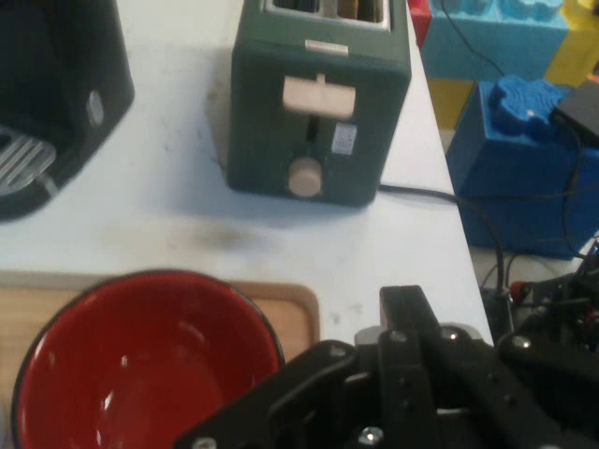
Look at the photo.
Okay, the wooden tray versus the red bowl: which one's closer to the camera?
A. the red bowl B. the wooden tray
A
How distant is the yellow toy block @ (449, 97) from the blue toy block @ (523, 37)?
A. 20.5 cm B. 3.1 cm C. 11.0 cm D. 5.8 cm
A
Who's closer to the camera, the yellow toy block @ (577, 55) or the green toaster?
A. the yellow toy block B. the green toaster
B
